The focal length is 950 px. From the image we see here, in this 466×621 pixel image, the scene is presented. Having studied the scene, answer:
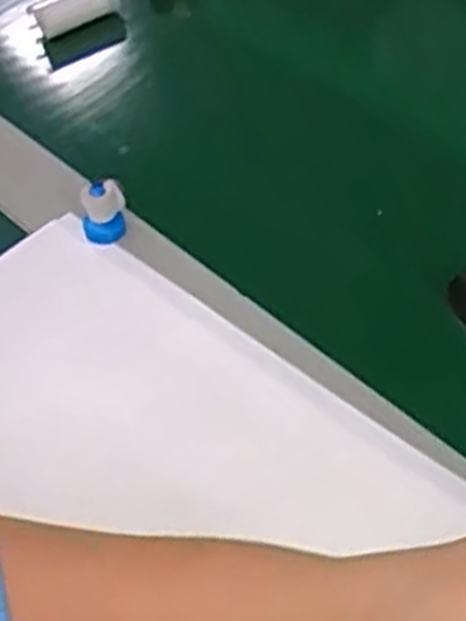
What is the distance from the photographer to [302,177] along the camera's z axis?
2.624ft

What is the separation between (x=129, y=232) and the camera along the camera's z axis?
423 mm

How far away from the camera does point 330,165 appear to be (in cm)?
80.0

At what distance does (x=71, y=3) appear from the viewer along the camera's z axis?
0.540 meters

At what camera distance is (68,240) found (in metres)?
0.416

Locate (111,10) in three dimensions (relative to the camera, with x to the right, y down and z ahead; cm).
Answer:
(-7.1, -17.5, 54.9)

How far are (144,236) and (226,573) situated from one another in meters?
0.214

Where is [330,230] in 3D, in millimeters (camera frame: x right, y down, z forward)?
(86, -71, 841)

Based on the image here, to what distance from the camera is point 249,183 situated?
0.771 metres

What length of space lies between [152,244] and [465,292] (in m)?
0.135

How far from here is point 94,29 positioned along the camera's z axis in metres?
0.555

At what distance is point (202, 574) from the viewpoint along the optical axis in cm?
23.6

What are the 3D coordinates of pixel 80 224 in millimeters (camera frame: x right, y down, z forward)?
(-69, -39, 423)

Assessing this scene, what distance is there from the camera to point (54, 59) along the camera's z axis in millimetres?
558
